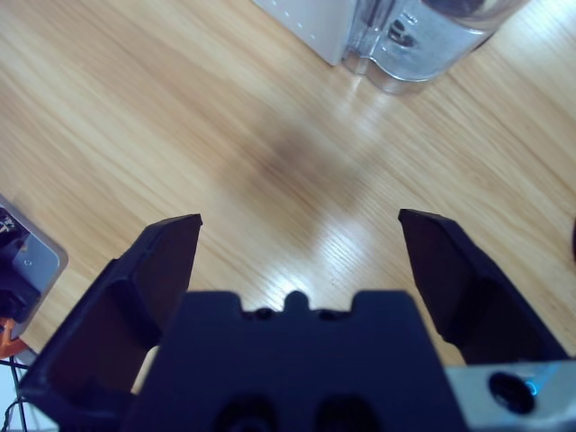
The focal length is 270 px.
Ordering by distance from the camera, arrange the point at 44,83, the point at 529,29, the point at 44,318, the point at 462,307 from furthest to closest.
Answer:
the point at 44,318
the point at 44,83
the point at 529,29
the point at 462,307

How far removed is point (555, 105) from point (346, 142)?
170mm

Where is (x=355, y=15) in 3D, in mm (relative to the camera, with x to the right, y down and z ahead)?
(34, -120, 149)

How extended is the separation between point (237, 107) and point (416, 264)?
186 mm

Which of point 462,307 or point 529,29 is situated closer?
point 462,307

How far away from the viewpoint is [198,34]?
0.698 feet

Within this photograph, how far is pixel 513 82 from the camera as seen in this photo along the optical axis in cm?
20.6

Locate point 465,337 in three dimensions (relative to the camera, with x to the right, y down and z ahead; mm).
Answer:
(53, 33, 82)

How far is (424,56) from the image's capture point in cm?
15.3

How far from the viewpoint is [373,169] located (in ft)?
0.72

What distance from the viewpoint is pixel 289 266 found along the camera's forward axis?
0.23 meters

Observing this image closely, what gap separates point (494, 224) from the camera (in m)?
0.22

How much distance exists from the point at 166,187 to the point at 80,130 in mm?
88

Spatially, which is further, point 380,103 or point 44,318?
point 44,318

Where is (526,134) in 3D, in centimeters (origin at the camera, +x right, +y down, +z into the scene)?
(18.5, -7.6, 21.1)

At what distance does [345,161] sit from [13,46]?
0.31 meters

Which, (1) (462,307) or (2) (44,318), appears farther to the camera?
(2) (44,318)

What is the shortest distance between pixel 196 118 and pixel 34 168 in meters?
0.16

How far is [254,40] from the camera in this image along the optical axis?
0.21 meters

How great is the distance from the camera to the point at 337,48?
0.18m

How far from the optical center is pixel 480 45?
0.20 metres

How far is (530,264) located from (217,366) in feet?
0.92

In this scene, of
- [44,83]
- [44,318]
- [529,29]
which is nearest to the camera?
[529,29]
